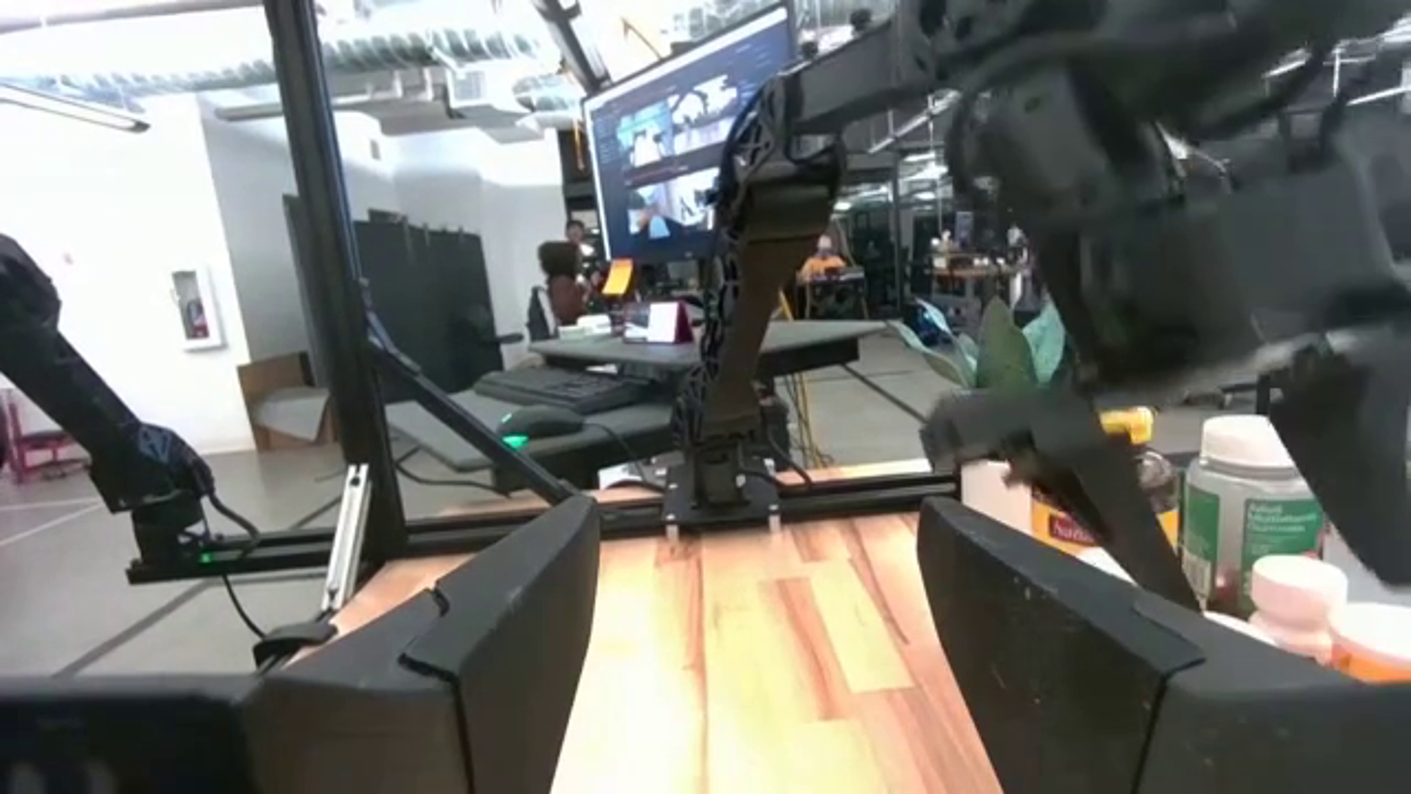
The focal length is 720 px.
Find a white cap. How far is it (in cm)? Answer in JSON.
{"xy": [1295, 583], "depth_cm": 32.7}
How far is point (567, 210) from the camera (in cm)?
536.5
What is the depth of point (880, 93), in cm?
36.1
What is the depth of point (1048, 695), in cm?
7.5
